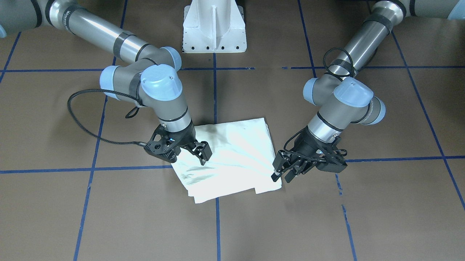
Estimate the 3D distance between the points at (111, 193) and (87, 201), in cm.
7.1
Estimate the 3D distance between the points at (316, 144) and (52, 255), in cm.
78.0
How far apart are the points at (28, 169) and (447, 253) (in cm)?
132.1
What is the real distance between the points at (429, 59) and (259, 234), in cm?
103.0
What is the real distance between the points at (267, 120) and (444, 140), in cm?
65.2
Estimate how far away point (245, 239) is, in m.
0.746
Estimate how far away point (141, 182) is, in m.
0.797
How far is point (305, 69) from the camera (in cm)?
101.7
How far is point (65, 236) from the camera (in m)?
0.724
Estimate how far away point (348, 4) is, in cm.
119.0
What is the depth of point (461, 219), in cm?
79.1
